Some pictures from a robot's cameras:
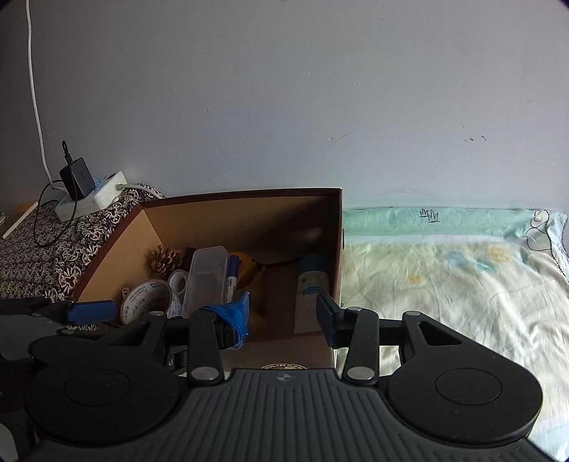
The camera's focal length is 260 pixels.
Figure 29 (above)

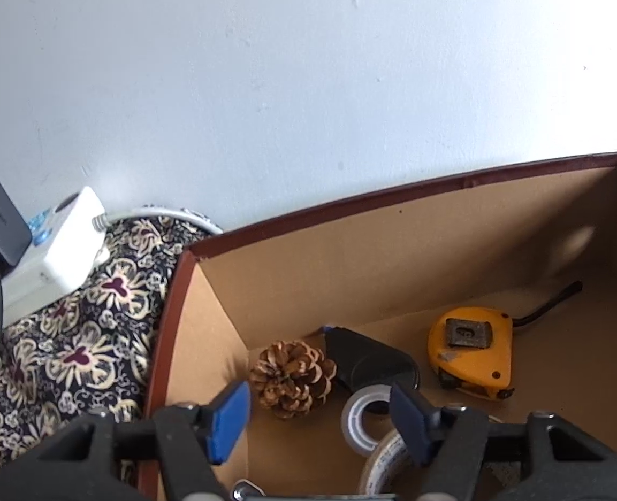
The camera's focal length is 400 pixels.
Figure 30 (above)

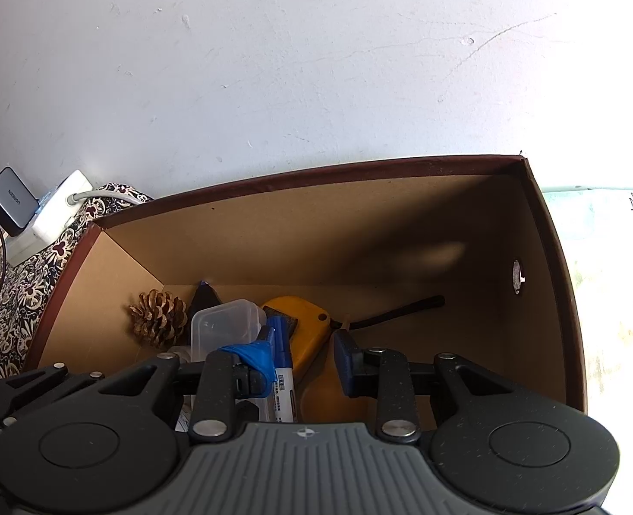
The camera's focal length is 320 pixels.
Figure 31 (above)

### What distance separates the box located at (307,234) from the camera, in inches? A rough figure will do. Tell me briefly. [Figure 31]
I'd say 8 in.

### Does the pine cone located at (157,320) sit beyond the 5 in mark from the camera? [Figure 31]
Yes

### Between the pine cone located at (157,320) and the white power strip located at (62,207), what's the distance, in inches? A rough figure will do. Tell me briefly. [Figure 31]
Estimated: 7 in.

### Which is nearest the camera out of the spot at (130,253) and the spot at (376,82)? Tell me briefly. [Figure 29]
That's the spot at (376,82).

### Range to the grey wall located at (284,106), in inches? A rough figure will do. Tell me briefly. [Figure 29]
Somewhere near 13 in.

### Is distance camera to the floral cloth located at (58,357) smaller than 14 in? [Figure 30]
Yes

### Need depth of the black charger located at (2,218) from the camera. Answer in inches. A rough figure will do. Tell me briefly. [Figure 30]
Approximately 7 in.

